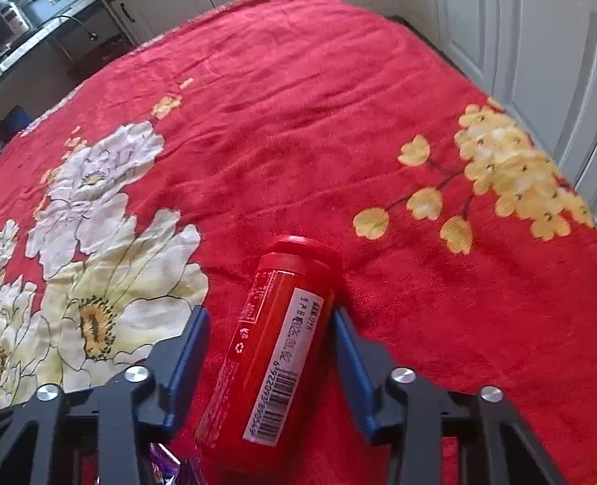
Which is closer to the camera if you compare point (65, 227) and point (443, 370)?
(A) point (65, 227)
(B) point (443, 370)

(B)

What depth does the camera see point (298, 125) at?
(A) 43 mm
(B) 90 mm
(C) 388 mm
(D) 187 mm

(D)

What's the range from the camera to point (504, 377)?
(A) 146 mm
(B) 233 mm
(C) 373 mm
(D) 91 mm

(D)

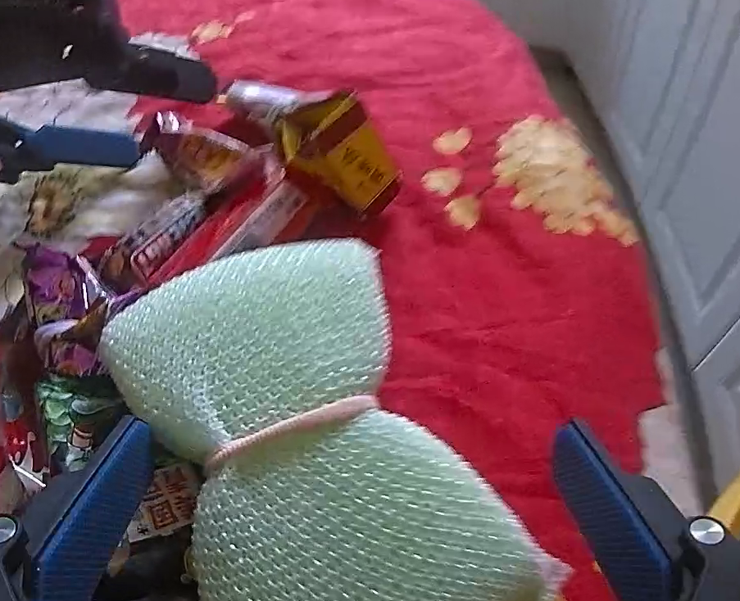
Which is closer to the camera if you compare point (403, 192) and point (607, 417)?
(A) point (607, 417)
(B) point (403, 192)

(A)

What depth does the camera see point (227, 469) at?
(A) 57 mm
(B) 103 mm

(B)

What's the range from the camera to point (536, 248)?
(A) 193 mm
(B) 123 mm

(A)

